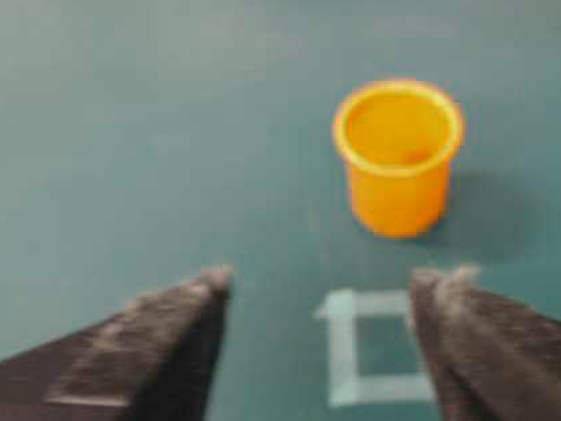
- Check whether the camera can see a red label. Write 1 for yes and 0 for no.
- 0
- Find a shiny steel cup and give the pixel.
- Not in the image
- Give a pixel on the orange cup, and its distance along the optical axis in cm.
- (395, 157), 44.9 cm
- Find the taped square and give the pixel.
- (368, 346)
